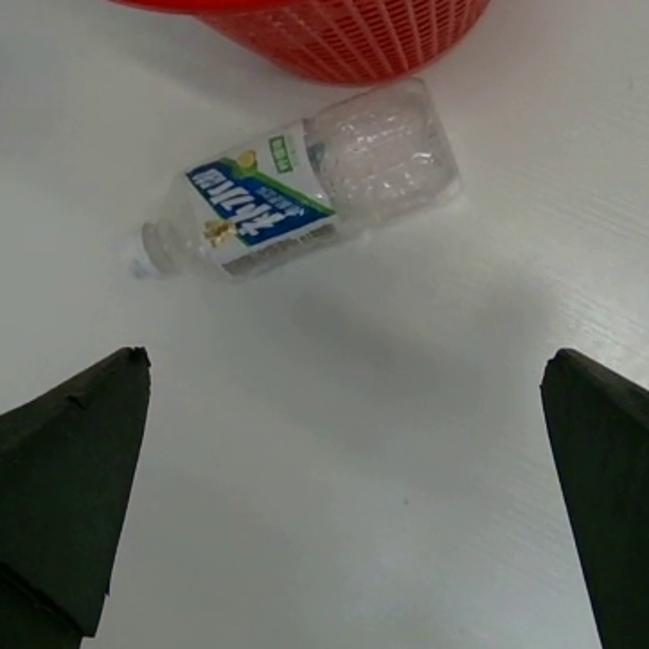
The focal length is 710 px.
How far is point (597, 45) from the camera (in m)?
0.404
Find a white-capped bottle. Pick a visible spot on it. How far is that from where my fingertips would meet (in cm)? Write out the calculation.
Where the fingertips would meet: pixel (344, 363), depth: about 14.9 cm
White-capped bottle: pixel (342, 171), depth: about 36.5 cm
Forward = object depth - fingertip depth = 36.5 - 14.9 = 21.6 cm
Right of the fingertips: about -0.5 cm
Down from the fingertips: about -6.7 cm
Total distance = sqrt(forward^2 + right^2 + down^2) = sqrt(21.6^2 + (-0.5)^2 + (-6.7)^2) = 22.6 cm
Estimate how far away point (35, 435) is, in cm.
9.5
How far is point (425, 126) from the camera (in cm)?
36.1
